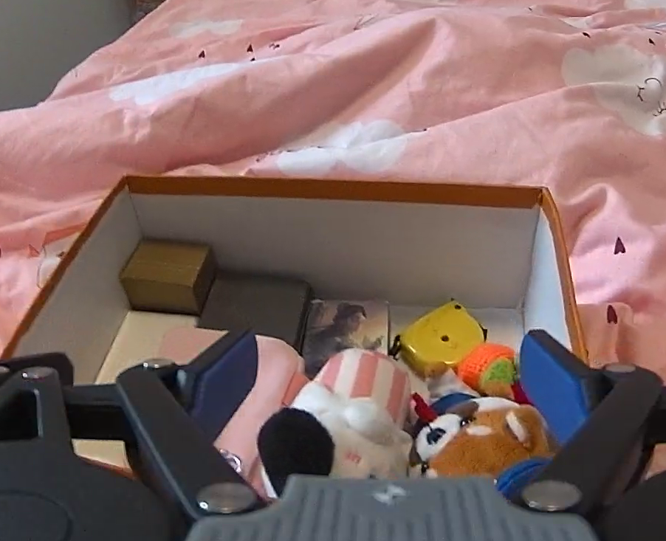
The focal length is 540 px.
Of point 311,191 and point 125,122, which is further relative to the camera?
point 125,122

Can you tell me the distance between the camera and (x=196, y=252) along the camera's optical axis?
405mm

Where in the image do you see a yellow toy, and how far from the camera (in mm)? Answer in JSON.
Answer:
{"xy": [437, 337], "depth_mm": 379}

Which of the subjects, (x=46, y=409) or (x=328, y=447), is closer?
(x=46, y=409)

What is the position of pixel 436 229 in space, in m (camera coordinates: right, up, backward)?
(0.070, 0.028, -0.370)

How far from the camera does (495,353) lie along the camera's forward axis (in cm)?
33.7

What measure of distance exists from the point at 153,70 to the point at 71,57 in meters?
1.260

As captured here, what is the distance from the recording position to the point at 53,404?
2.93 inches

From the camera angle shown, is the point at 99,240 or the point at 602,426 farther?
the point at 99,240

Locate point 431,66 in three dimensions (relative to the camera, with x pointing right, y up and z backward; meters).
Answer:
(0.098, 0.207, -0.530)

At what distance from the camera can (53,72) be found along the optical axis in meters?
1.661

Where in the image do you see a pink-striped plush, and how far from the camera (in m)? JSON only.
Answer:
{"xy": [363, 391], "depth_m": 0.287}

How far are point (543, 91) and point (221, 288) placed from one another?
15.23 inches

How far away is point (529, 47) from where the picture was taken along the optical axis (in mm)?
539

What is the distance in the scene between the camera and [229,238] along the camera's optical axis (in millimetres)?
405

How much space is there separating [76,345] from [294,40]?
1.712 feet

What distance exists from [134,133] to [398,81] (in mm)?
279

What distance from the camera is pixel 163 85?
588mm

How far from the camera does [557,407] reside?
0.346 ft
